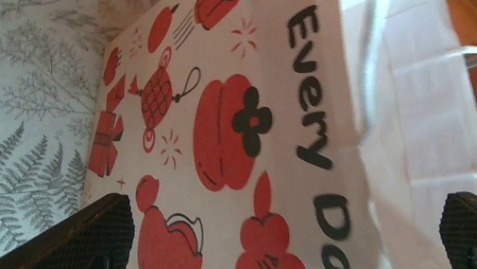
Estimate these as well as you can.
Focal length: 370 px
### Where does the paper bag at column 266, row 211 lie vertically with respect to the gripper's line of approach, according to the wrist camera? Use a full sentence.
The up/down move of the end effector in its own frame that lines it up with the paper bag is 0.041 meters down.

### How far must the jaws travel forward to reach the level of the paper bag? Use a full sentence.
Measured along the approach axis, the fingertips are short of the paper bag by 0.040 meters.

